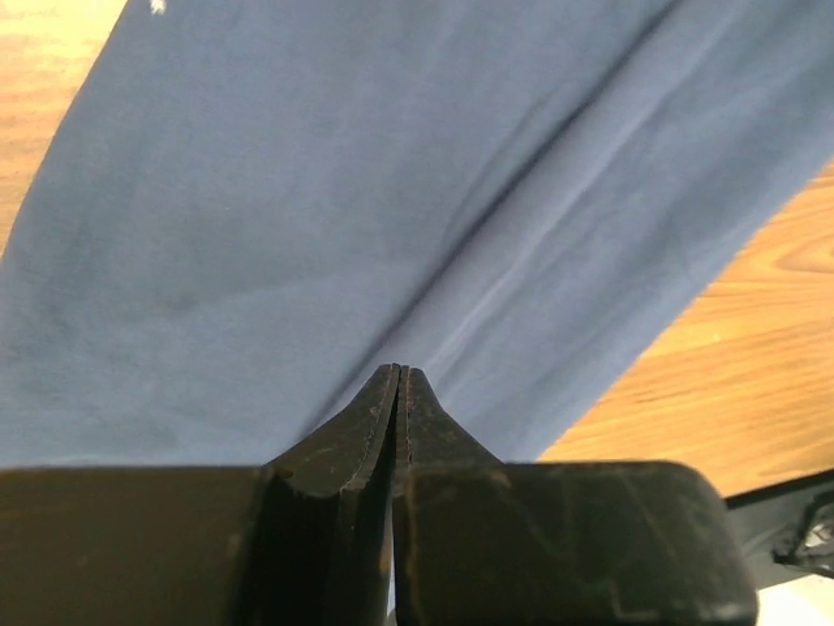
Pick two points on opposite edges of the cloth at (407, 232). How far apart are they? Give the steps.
True size: about 29.0 cm
Opposite edges: (13, 232), (752, 232)
Size in pixels = 752 - 13 = 739 px
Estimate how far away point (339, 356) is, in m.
0.207
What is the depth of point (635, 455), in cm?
30.0
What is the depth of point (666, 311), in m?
0.245
